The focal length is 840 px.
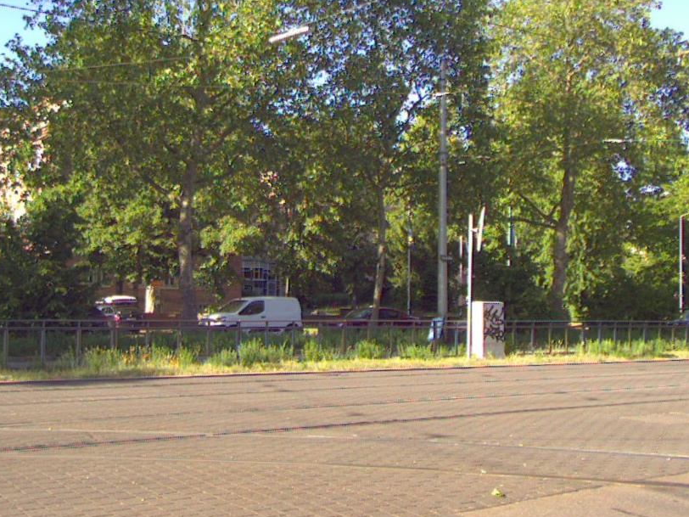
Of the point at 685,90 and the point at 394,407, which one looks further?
the point at 685,90

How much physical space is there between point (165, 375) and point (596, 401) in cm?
642

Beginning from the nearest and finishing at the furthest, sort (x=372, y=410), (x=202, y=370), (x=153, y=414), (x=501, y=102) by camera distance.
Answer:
(x=153, y=414)
(x=372, y=410)
(x=202, y=370)
(x=501, y=102)

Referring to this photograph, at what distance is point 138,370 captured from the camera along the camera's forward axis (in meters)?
13.9

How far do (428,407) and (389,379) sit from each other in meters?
3.18

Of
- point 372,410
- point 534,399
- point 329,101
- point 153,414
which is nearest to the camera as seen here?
point 153,414

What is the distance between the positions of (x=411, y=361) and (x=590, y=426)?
8569 millimetres

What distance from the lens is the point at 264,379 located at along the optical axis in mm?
13413

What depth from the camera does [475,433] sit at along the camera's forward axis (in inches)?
352

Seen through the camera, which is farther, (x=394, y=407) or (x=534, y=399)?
(x=534, y=399)

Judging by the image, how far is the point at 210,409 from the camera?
9687 mm

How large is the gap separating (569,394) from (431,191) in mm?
22934

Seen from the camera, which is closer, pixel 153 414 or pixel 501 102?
pixel 153 414

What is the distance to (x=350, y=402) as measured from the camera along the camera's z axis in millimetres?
10852

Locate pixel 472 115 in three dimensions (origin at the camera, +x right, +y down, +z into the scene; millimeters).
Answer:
(4931, -5532, 35385)

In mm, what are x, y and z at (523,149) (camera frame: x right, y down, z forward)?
(7999, -4840, 41070)

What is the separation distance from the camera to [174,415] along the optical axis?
9.16m

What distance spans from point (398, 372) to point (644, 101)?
88.7 feet

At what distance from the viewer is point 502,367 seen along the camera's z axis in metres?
17.3

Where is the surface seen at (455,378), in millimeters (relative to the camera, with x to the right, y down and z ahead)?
(1771, 1925, 14498)

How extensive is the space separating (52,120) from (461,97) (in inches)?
717

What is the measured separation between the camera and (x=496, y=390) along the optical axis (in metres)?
13.0

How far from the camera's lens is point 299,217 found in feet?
161
